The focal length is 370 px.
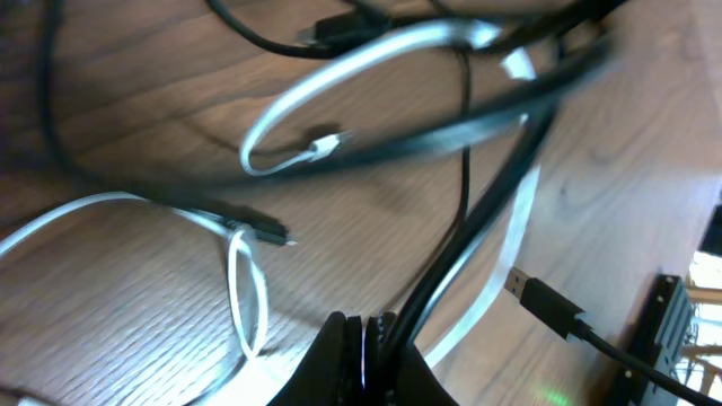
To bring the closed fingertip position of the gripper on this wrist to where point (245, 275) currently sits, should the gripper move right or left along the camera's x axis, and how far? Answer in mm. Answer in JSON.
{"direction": "left", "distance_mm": 56}

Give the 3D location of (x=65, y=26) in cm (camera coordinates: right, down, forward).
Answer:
(-11.6, -6.9, 14.1)

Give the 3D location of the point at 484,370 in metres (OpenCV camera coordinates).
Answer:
(0.087, 0.121, 0.264)

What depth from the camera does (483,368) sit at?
0.863 ft

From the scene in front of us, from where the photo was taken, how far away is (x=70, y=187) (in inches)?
5.50

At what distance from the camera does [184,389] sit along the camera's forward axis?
0.519 ft

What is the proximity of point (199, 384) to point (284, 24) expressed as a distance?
0.179 meters

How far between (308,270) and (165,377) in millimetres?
78

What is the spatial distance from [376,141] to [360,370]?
0.161 meters

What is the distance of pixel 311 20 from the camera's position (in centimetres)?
19.9

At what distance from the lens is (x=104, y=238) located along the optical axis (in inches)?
5.70

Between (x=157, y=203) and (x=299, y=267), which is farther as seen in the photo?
(x=299, y=267)

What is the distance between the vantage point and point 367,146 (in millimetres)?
216

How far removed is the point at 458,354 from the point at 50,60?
26.7 cm

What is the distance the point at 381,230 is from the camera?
0.219m

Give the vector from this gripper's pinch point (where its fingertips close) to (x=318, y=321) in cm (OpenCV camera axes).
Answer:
(-2.3, 2.9, 9.9)

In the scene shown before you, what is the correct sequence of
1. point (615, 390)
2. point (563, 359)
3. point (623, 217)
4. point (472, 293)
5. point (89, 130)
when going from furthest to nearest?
point (623, 217)
point (615, 390)
point (563, 359)
point (472, 293)
point (89, 130)

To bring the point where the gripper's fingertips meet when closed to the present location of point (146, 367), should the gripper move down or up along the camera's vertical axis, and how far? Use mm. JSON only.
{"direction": "down", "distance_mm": 34}

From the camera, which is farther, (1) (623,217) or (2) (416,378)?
(1) (623,217)

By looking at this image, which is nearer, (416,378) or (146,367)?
(416,378)

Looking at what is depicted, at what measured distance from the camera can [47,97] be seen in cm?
13.7

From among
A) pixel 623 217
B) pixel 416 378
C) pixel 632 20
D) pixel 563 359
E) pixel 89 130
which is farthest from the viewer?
pixel 632 20

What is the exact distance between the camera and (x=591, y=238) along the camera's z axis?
35.5 centimetres

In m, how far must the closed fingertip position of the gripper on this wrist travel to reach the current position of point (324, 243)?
0.105

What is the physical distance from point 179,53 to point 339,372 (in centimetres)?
15.8

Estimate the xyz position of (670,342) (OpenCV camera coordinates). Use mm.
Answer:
(336, 152, 398)

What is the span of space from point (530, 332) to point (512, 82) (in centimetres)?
20.3
